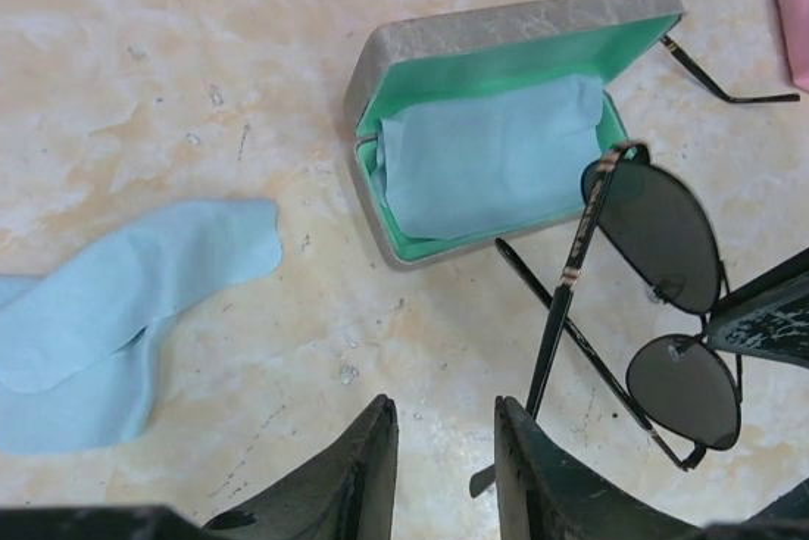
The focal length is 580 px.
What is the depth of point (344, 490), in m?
0.087
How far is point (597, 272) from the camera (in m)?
0.326
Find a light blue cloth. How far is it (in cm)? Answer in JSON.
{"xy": [492, 164], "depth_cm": 30.6}
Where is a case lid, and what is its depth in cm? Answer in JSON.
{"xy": [472, 53], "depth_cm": 22.8}
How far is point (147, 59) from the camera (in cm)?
26.3
